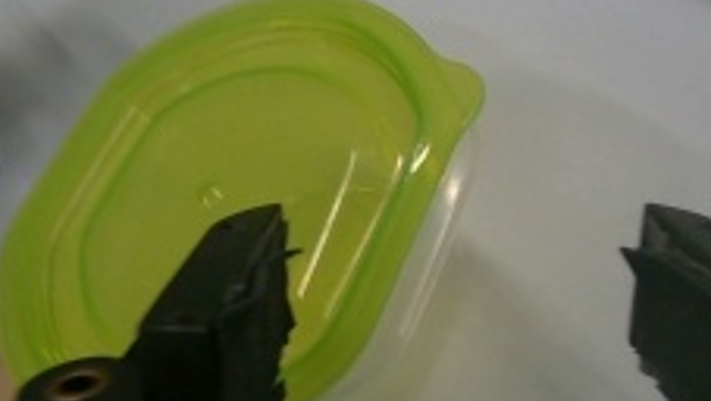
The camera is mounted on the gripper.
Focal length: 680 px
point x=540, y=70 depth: 7.8 inches
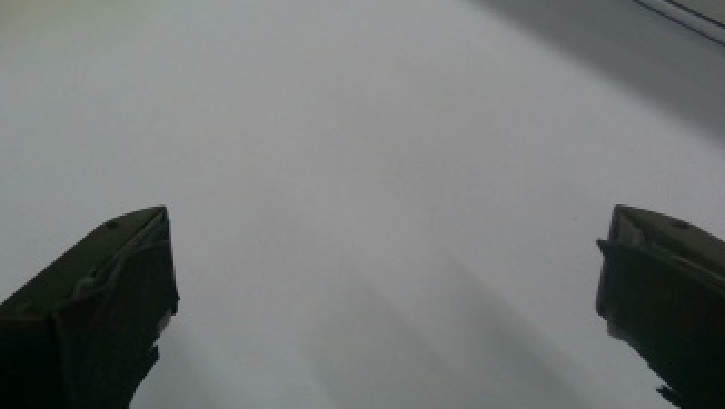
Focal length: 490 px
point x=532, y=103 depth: 6.6 inches
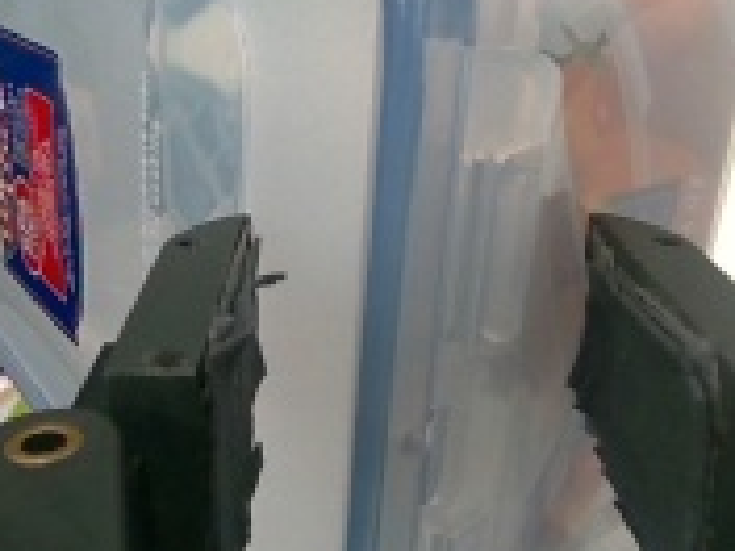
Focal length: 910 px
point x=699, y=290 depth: 3.4 inches
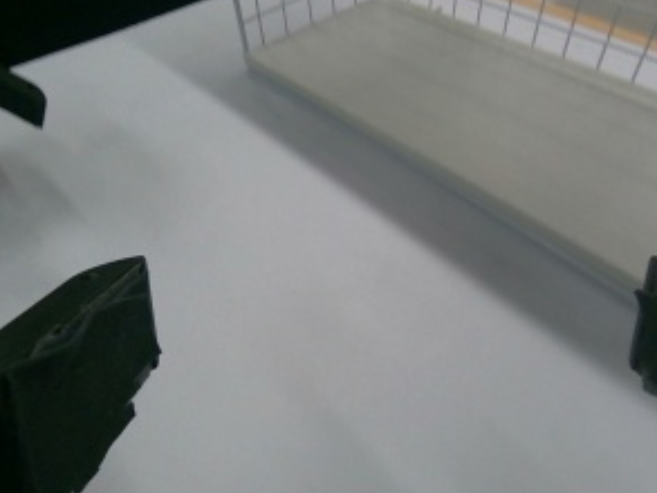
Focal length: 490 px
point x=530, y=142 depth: 11.1 inches
